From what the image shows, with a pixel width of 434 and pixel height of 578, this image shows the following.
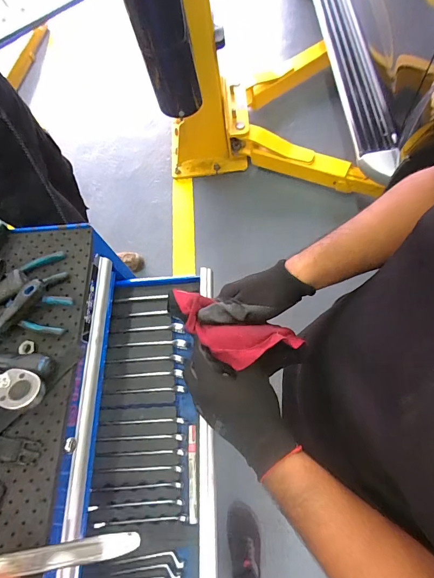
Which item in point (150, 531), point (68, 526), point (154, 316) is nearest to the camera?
point (68, 526)

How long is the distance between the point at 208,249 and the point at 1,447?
4.451 feet

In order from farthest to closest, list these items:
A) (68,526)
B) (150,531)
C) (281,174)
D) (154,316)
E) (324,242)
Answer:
(281,174) → (154,316) → (150,531) → (68,526) → (324,242)

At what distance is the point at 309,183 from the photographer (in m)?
1.724

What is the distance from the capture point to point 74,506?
0.496 meters

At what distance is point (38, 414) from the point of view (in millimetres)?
500

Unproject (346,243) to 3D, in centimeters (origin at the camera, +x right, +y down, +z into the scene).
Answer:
(15.9, -5.7, 40.1)

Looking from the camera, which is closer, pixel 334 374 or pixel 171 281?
pixel 334 374

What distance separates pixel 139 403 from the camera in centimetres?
63.8

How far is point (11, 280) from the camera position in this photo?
535mm

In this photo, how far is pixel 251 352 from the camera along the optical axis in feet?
1.243

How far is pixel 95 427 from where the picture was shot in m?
0.639

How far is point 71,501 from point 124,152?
171.9cm

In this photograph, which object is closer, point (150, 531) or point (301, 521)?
point (301, 521)

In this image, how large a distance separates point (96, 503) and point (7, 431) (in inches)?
8.06

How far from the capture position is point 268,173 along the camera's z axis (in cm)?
169.5

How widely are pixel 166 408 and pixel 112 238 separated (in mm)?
1195

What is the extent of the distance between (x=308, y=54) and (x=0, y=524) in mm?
2201

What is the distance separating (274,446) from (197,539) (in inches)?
12.41

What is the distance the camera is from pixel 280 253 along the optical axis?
180.0 cm

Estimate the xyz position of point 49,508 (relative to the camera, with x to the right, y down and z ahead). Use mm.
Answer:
(-203, 269, 459)

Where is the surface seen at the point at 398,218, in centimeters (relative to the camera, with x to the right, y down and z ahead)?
(22.0, -8.6, 39.1)

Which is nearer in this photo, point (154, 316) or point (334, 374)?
point (334, 374)
